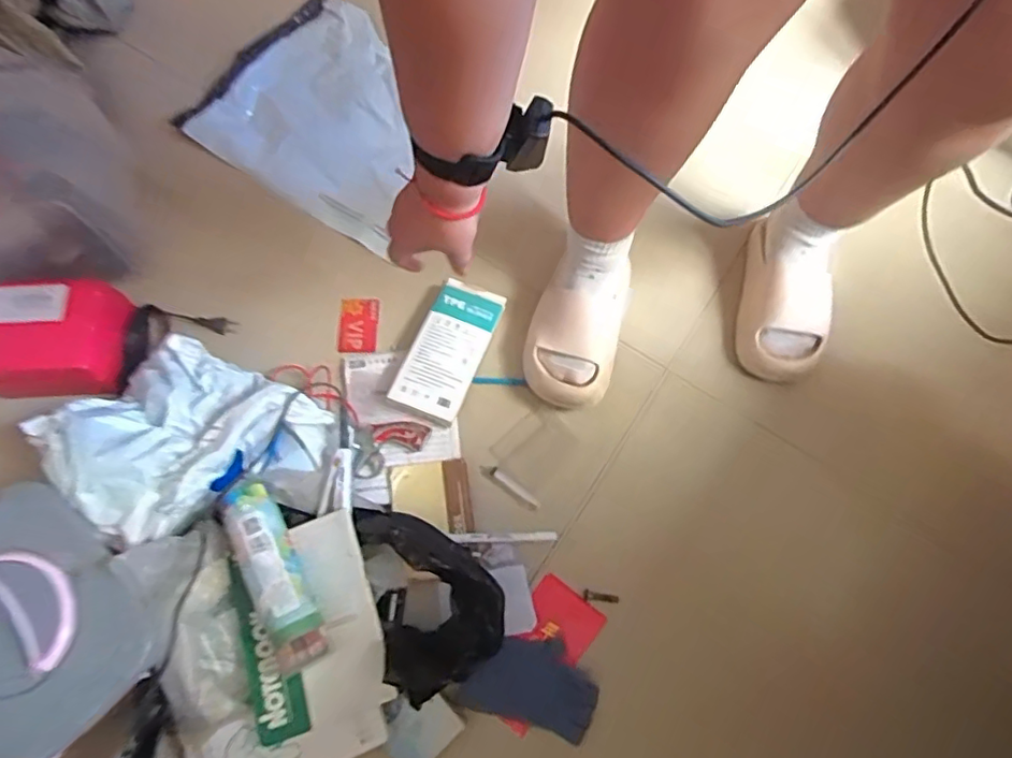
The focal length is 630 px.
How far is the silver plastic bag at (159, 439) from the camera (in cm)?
71.1
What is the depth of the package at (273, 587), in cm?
67.1
